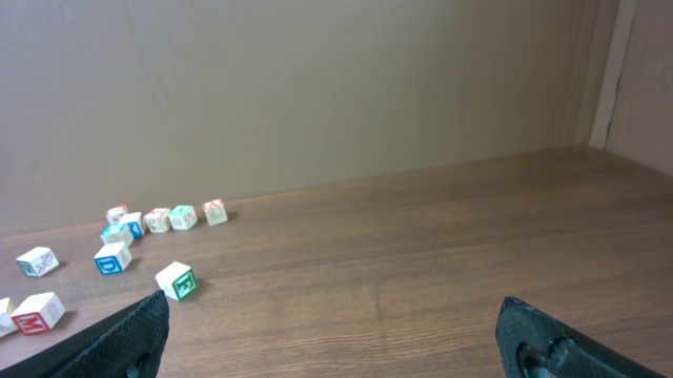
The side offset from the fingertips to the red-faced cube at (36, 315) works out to 33 cm to the left.
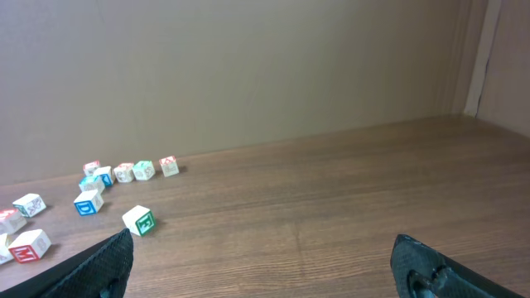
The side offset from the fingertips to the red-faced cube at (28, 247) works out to 33 cm to the left.
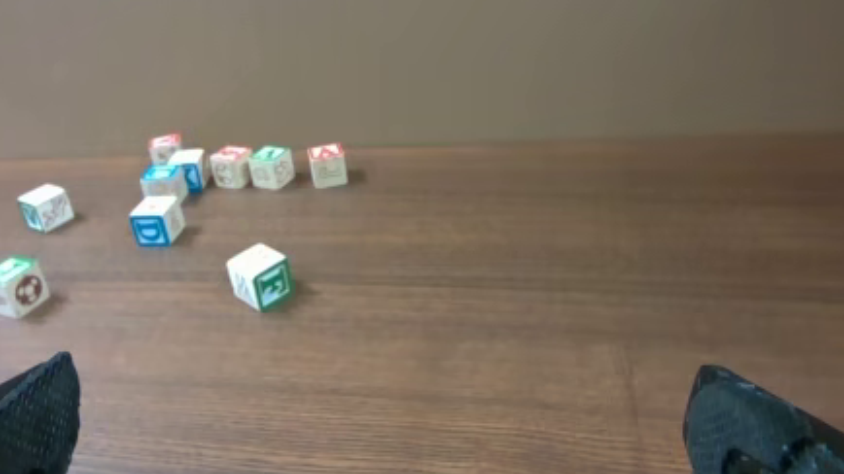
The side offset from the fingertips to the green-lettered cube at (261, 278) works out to 8 cm to the left.
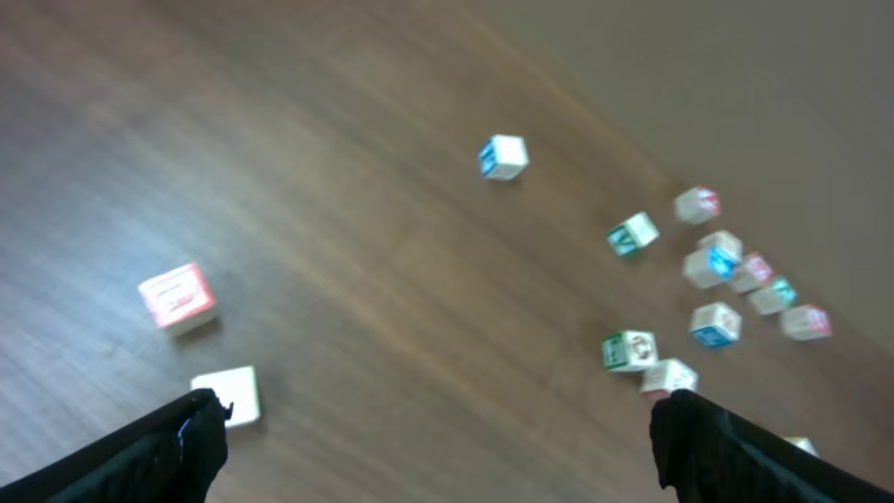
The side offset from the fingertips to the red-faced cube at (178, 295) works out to 16 cm to the left.
